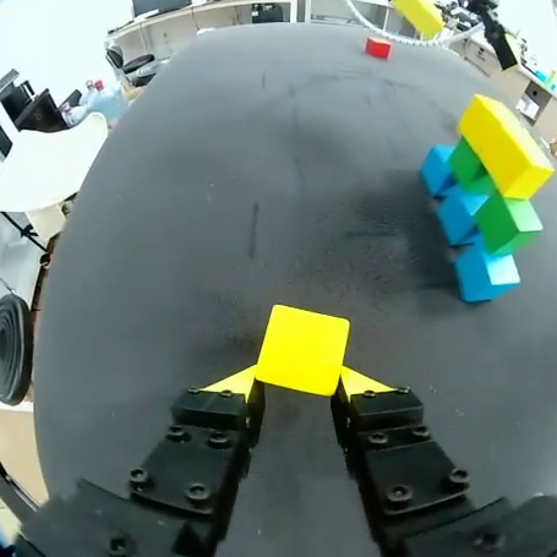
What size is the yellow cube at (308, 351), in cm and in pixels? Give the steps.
Real size ≈ 3.1 cm
Edges: (263, 342), (341, 359)
Apparent size = sqrt((341 - 263)^2 + (359 - 342)^2) = 80 px
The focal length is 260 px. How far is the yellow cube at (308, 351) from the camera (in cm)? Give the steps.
Depth = focal length * real size / apparent size = 260 * 3.1 / 80 = 10.1 cm
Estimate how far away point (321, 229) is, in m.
0.165
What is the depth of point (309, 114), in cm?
21.8
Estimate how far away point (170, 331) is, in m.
0.137
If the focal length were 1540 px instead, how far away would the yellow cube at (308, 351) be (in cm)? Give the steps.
Depth = focal length * real size / apparent size = 1540 * 3.1 / 80 = 59.7 cm
